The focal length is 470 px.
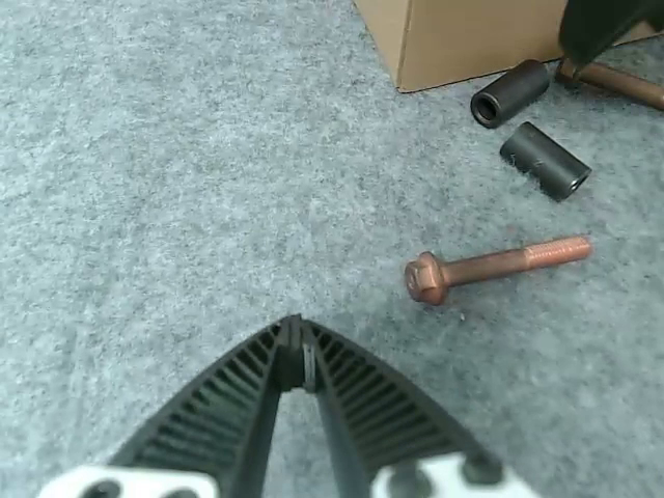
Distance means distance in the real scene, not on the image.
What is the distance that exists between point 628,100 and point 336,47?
0.482 ft

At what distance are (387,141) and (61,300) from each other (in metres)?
0.155

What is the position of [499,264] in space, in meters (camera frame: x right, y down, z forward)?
(0.065, 0.006, 0.180)

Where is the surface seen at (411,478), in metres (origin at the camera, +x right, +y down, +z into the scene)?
(0.012, 0.034, 0.069)

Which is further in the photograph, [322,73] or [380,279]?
[322,73]

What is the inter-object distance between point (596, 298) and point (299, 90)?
0.163m

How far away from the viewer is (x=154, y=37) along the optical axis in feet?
0.830

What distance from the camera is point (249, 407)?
0.293ft

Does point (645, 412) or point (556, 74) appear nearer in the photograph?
point (645, 412)

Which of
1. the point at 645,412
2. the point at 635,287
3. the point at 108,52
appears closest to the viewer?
the point at 645,412

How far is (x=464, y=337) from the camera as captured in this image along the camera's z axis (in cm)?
17.7

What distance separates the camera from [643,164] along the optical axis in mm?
211

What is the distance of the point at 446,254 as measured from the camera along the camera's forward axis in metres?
0.192

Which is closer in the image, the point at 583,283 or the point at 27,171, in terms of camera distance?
the point at 583,283

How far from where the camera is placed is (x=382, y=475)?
7.2 cm

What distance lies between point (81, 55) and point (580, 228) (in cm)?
26.0

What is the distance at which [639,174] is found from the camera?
0.208m

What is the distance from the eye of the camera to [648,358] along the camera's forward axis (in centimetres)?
17.2

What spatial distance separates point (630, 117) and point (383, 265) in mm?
143

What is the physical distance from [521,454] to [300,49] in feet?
0.698

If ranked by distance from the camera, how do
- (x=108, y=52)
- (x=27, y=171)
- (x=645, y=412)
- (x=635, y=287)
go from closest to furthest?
1. (x=645, y=412)
2. (x=635, y=287)
3. (x=27, y=171)
4. (x=108, y=52)

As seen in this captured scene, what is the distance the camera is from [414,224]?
0.652 feet

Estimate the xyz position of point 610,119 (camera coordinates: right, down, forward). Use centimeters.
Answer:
(13.3, -6.1, 22.3)
